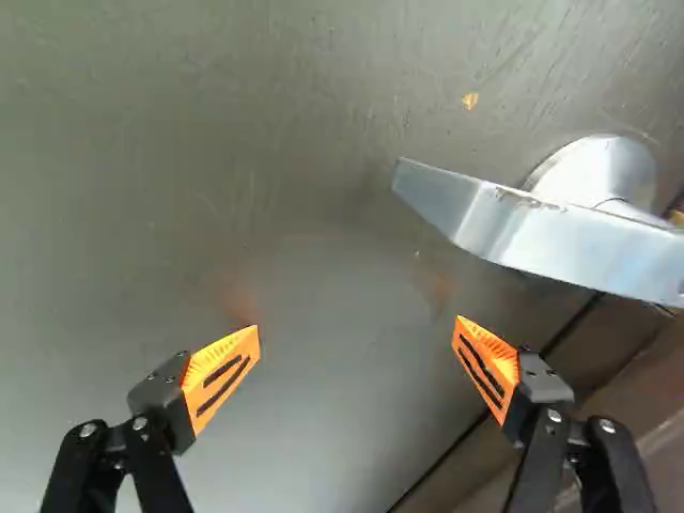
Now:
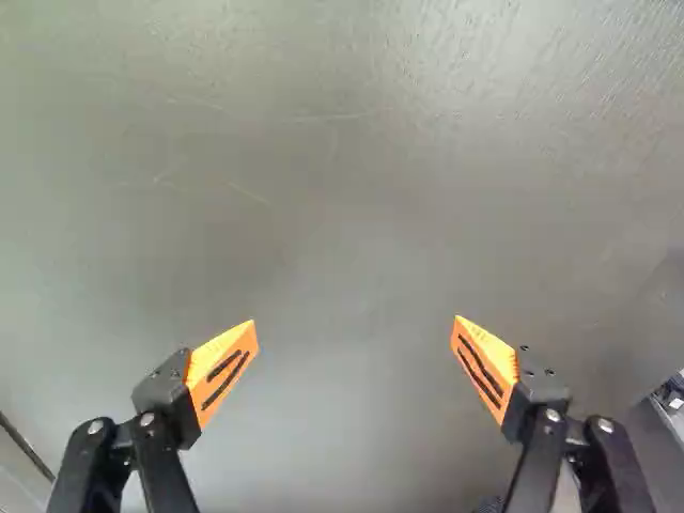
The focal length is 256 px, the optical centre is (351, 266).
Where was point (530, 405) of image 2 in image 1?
on the gripper
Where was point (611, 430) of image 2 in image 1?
on the gripper
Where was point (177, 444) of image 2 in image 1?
on the gripper
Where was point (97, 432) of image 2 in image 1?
on the gripper
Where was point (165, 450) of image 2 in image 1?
on the gripper
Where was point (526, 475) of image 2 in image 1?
on the gripper
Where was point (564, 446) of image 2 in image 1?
on the gripper
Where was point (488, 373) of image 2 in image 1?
on the gripper
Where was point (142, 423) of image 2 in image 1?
on the gripper
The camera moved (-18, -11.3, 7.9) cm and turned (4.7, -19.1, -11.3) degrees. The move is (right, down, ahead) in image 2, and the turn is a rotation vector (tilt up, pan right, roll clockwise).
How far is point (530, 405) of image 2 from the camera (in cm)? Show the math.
In image 1: it moves with the camera, so can't triangulate
Depth by eye ≈ 10.8 cm
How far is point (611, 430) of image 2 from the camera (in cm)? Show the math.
In image 1: it moves with the camera, so can't triangulate
Depth by eye ≈ 9.6 cm
